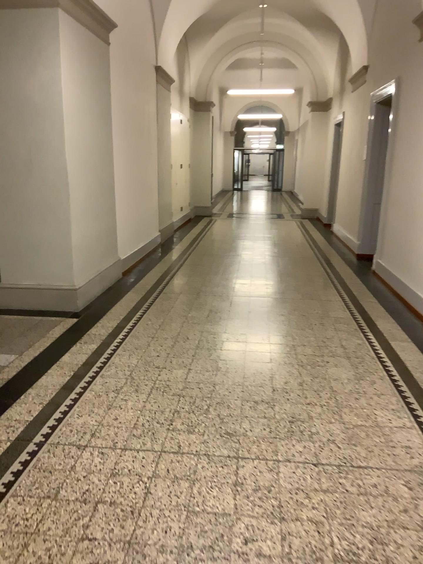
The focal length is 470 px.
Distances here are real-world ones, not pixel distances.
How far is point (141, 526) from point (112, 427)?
2.56 ft

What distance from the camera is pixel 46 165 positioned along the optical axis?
441 cm

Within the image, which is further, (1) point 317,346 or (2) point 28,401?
(1) point 317,346

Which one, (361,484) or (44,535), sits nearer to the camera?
(44,535)

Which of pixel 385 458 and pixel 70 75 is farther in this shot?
pixel 70 75

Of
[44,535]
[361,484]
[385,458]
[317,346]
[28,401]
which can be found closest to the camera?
[44,535]

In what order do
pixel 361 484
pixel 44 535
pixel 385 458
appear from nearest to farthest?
pixel 44 535
pixel 361 484
pixel 385 458

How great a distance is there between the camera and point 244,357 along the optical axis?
3.68m

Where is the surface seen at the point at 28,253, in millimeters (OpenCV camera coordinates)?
(-1788, -220, 4633)

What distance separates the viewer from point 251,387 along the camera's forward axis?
3168 millimetres

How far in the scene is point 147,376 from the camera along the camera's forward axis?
331cm

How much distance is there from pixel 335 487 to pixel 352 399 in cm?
92

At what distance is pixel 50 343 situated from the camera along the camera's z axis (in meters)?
3.91

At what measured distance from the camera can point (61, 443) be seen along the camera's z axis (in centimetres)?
251

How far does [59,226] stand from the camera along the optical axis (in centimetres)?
454

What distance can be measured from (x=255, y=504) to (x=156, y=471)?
51 centimetres

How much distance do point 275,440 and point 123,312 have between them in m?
2.51

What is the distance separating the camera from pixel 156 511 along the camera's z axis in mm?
2037

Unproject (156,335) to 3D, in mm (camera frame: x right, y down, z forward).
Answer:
(-471, 513, 4094)

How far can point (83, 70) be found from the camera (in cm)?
470

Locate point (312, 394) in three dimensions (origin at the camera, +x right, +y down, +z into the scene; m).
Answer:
(0.67, 0.78, 3.09)

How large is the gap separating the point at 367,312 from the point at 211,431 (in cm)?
262

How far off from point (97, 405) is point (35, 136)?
8.89 ft
